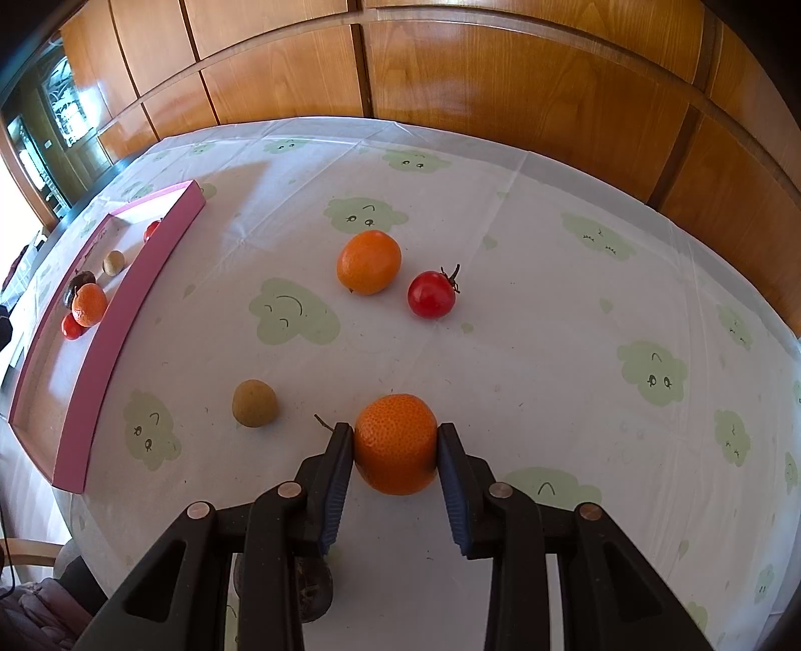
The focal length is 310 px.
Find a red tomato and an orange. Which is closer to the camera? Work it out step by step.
Red tomato: at (432, 292), depth ≈ 16.0 cm
Orange: at (396, 430), depth ≈ 10.8 cm
Depths: 10.8 < 16.0
Answer: orange
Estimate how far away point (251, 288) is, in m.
0.193
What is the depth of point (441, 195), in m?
0.227
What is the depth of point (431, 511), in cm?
12.7
